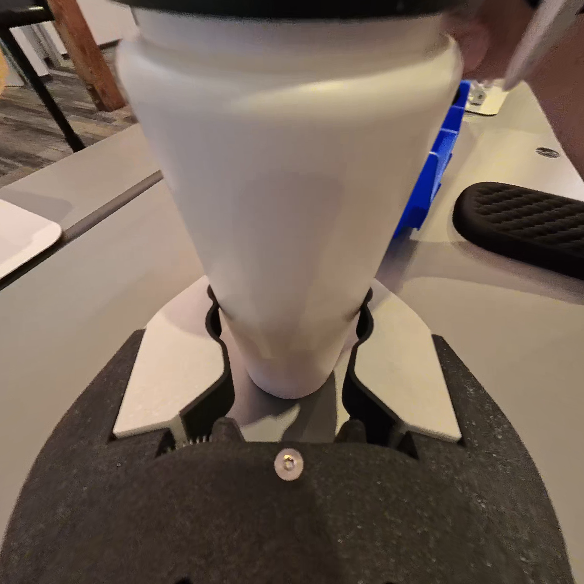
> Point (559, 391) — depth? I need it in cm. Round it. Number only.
19
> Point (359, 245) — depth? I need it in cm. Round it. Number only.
7
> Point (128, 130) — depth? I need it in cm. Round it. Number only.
44
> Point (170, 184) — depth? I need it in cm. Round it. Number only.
6
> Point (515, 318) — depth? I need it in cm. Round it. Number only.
23
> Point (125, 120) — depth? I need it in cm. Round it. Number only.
214
